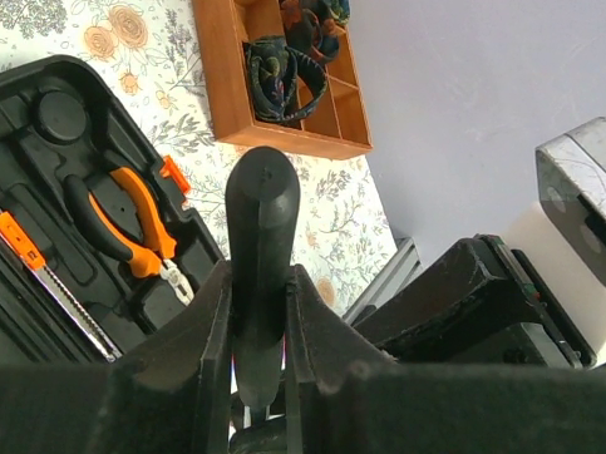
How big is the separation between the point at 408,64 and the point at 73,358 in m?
0.621

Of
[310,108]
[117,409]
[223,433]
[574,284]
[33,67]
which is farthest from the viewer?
[310,108]

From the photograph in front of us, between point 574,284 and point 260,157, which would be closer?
point 260,157

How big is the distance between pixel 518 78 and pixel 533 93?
2.9 centimetres

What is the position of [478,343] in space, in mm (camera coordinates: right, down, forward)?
(66, 44, 190)

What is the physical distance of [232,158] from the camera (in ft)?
1.616

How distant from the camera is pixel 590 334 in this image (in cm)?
17.4

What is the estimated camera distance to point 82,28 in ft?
1.206

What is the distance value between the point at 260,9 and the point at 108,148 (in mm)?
289

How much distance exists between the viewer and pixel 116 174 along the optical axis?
34.3cm

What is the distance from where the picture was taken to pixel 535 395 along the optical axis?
0.034 meters

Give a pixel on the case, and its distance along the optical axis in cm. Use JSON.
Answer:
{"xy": [16, 166], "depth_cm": 29.5}

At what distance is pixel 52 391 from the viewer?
0.106 feet

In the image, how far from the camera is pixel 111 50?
387 mm

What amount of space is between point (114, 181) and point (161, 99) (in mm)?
114

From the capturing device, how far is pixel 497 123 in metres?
0.707

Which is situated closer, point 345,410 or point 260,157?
point 345,410

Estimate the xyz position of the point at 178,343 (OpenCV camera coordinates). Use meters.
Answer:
(-0.022, 0.020, 0.084)
